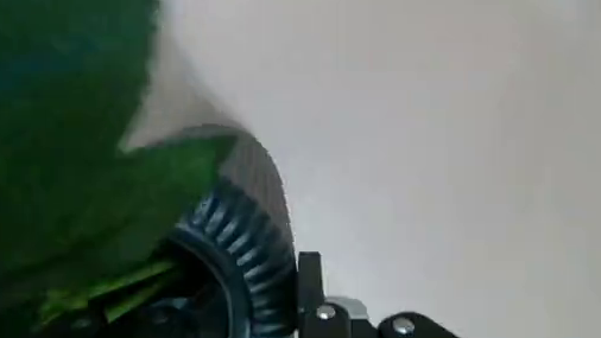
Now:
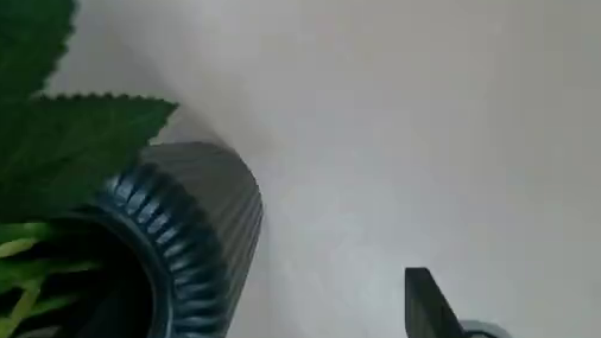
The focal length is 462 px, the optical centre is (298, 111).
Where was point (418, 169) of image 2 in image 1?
[423, 192]
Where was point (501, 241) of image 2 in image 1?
[489, 268]
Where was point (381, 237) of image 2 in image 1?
[381, 254]
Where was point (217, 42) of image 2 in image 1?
[250, 45]
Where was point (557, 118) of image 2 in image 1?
[554, 158]
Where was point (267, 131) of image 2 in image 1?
[287, 139]
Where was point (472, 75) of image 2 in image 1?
[484, 109]
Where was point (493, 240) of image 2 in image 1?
[481, 266]
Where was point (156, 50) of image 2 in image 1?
[187, 45]
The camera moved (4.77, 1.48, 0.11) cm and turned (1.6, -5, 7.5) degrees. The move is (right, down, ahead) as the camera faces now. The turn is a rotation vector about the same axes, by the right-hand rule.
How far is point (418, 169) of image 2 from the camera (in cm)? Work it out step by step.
Match in image 1: (423, 192)
Lens distortion: small
With the camera's turn undone = (423, 192) rotated by (-1.6, 5, -7.5) degrees = (479, 188)
Shift in x = 479 - 418 = 61 px
Pixels from centre = 479 - 298 = 181 px
Depth = (focal length · move right - pixels from centre · move ahead) / shift = (462 · 4.77 - 181 · 0.11) / 61 = (2203.74 - 19.91) / 61 = 2183.83 / 61 = 35.8 cm
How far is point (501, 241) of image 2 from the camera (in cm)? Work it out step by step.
Match in image 1: (489, 268)
Lens distortion: small
With the camera's turn undone = (489, 268) rotated by (-1.6, 5, -7.5) degrees = (561, 259)
Shift in x = 561 - 501 = 60 px
Pixels from centre = 561 - 298 = 263 px
Depth = (focal length · move right - pixels from centre · move ahead) / shift = (462 · 4.77 - 263 · 0.11) / 60 = (2203.74 - 28.93) / 60 = 2174.81 / 60 = 36.2 cm
